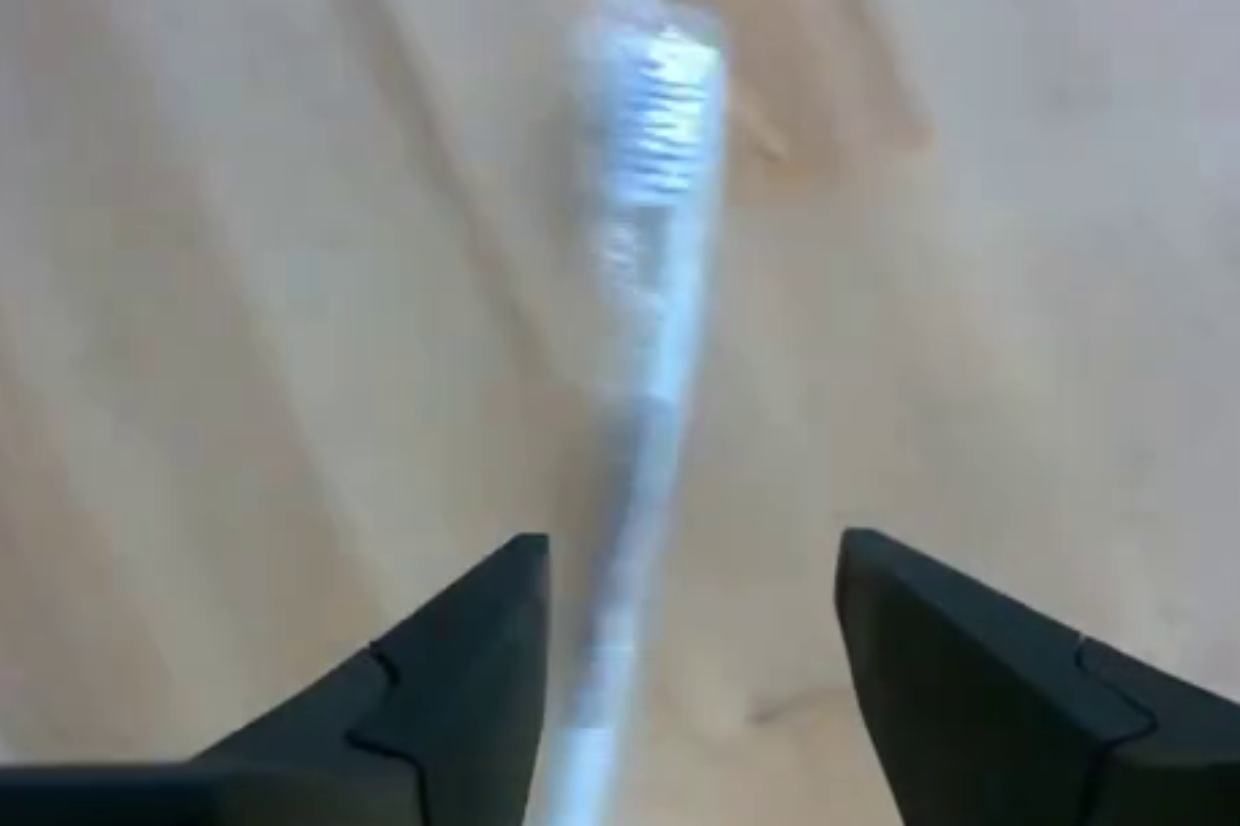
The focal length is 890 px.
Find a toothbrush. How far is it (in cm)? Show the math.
Location: (662, 52)
Endpoints: (608, 821), (665, 5)
Span in the image = √((665 − 608)² + (821 − 5)²) = 818 px
Physical span ≈ 14.7 cm
Distance from the camera = focal length × physical span / span in the image = 890 × 14.7 / 818 = 16.0 cm
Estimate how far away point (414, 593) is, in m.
0.156
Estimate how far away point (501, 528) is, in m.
0.157
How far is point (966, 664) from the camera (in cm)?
7.6
